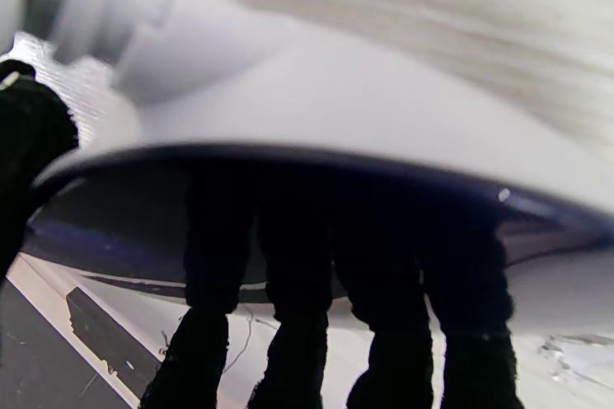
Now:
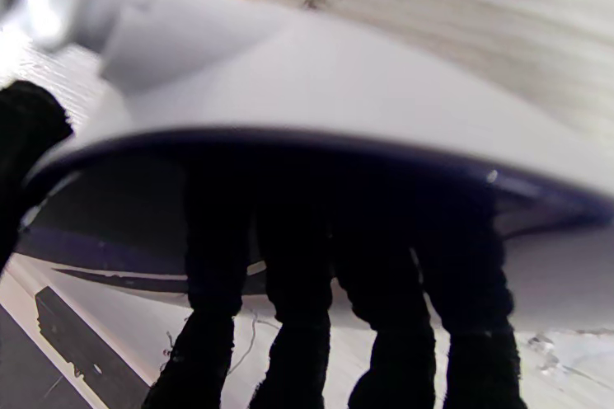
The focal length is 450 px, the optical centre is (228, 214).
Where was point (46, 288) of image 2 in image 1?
[76, 289]
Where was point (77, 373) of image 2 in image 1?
[111, 370]
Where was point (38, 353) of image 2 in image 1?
[71, 351]
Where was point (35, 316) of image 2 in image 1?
[67, 316]
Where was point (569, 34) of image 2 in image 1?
[554, 61]
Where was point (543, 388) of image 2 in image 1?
[556, 393]
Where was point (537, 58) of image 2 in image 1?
[524, 85]
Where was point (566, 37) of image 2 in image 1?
[551, 65]
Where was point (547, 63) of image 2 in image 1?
[534, 89]
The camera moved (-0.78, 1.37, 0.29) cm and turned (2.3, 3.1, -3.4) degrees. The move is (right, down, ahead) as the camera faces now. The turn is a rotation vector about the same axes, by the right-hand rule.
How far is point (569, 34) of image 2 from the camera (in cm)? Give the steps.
In image 1: (554, 61)
Lens distortion: small
Without the rotation = (554, 61) rotated by (-2.3, -3.1, 3.4) degrees = (522, 104)
Shift in y = 104 - 34 = 70 px
Pixels from centre = 104 - 214 = -110 px
Depth = (focal length * move down - pixels from centre * move ahead) / shift = (450 * 1.37 - (-110) * 0.29) / 70 = (616.5 - (-31.9)) / 70 = 648.4 / 70 = 9.3 cm
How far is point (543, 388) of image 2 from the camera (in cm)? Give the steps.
In image 1: (556, 393)
Lens distortion: small
Without the rotation = (556, 393) rotated by (-2.3, -3.1, 3.4) degrees = (514, 425)
Shift in y = 425 - 388 = 37 px
Pixels from centre = 425 - 214 = 211 px
Depth = (focal length * move down - pixels from centre * move ahead) / shift = (450 * 1.37 - 211 * 0.29) / 37 = (616.5 - 61.19) / 37 = 555.31 / 37 = 15.0 cm
